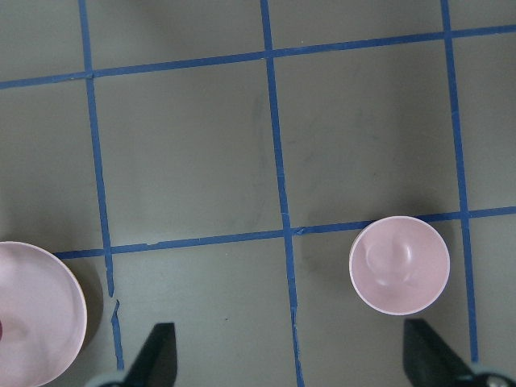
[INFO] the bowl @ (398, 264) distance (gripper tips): 37.7cm
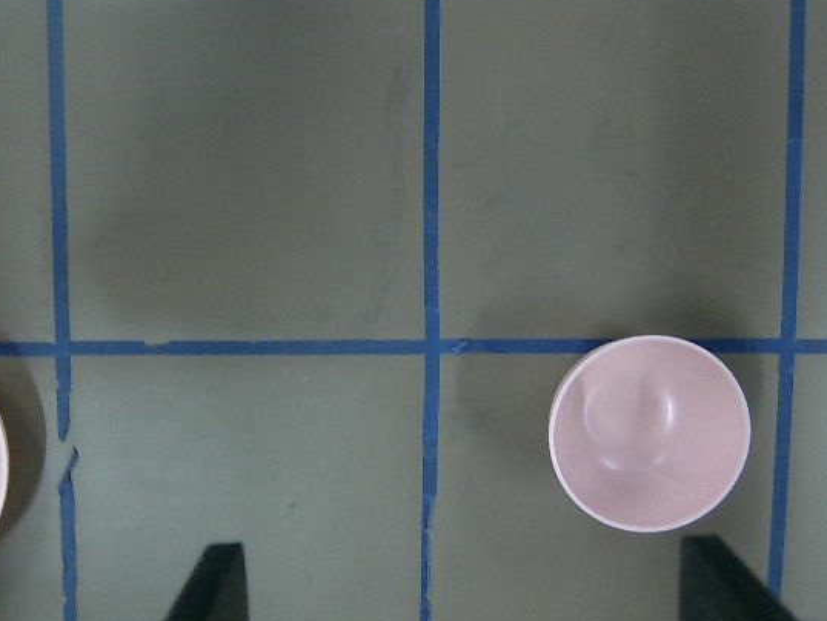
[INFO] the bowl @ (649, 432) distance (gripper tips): 34.6cm
